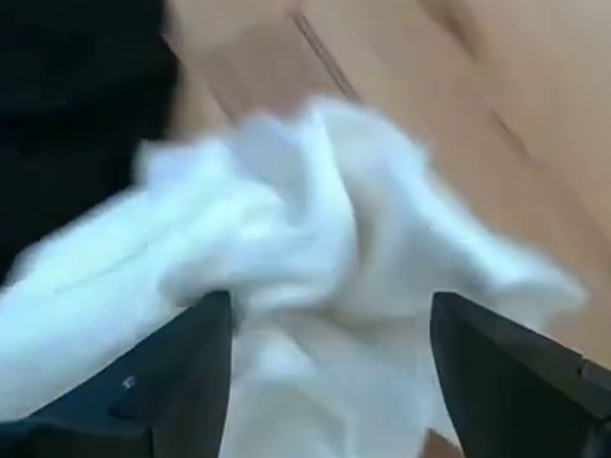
The distance between the lens and point (435,319) is one hundred four millimetres.
In this image, the depth of point (393,234) is roughly one hundred twenty millimetres.
For point (579,163) versus point (442,339), the deeper object is point (579,163).
The z-distance from the camera to point (173,185) is one hundred twenty-four millimetres.
From where the picture was taken, point (512,245) is about one hundred sixty-four millimetres away.
Point (598,133) is at a depth of one hundred sixty-nine millimetres.
